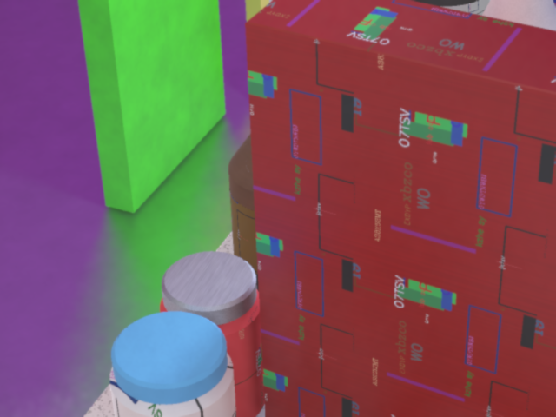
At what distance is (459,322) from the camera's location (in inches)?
25.86

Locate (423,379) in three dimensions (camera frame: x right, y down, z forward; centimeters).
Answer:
(8.0, 9.4, 69.2)

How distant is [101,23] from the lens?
1930 mm

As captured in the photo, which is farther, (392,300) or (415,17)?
(392,300)

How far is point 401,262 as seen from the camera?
0.654 metres

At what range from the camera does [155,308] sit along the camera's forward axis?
6.323ft

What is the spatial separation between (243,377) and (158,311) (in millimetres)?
1173

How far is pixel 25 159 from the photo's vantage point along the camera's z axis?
2281mm

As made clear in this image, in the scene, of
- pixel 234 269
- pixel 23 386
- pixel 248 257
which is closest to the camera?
pixel 234 269

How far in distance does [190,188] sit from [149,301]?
0.308 meters

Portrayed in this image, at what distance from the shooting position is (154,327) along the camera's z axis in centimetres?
69.7

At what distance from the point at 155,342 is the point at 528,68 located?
0.831 ft

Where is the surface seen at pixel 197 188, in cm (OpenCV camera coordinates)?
(-14.0, -3.5, 218.9)

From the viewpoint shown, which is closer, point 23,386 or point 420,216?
point 420,216

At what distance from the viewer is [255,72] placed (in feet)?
2.082

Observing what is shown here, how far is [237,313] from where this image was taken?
28.93 inches

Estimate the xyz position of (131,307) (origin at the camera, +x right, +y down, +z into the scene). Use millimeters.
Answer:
(-224, 152, 1931)

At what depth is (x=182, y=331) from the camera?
69.4 cm

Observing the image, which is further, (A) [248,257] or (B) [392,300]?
(A) [248,257]

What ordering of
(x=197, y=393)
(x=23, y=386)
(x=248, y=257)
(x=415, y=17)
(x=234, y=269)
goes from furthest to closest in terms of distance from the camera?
1. (x=23, y=386)
2. (x=248, y=257)
3. (x=234, y=269)
4. (x=197, y=393)
5. (x=415, y=17)

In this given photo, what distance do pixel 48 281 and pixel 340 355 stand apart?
1.337 metres

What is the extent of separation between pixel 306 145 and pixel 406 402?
0.166m

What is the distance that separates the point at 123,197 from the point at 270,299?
4.672 ft
